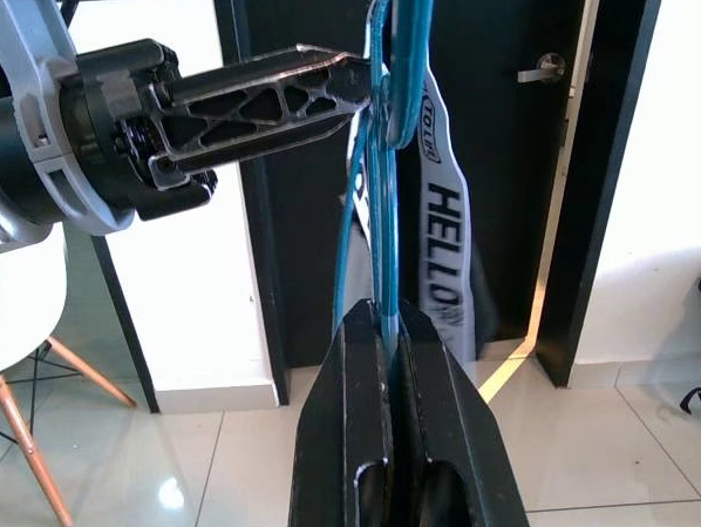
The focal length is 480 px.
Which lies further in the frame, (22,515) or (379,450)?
(22,515)

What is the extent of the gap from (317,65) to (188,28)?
85.0 cm

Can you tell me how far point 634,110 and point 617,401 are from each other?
2.219 ft

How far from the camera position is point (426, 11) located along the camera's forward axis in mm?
64

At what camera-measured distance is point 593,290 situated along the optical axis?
3.577 ft

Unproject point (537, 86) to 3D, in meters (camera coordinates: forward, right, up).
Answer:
(1.049, 0.417, 0.395)

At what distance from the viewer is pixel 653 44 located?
0.89 metres

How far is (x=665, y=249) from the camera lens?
1.05 m

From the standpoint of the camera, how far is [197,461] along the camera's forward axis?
3.636 ft

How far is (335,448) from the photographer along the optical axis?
0.216 feet

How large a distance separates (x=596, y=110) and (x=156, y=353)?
1.14m

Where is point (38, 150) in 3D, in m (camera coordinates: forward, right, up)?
(0.140, -0.094, 0.034)

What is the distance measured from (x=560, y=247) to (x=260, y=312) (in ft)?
2.42

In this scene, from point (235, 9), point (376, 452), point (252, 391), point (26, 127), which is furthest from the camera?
point (252, 391)

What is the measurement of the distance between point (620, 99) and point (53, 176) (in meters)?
1.05

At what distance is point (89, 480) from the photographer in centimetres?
108.2

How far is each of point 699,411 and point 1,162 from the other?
138.6 centimetres

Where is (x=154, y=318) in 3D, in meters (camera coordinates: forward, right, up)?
(1.098, -0.458, -0.128)

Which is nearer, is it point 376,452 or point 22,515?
point 376,452

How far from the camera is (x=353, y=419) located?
0.07m

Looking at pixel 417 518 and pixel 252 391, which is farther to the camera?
pixel 252 391

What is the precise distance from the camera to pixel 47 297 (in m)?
0.98

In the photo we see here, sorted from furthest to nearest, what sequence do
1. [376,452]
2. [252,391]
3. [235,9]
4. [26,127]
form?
1. [252,391]
2. [235,9]
3. [26,127]
4. [376,452]
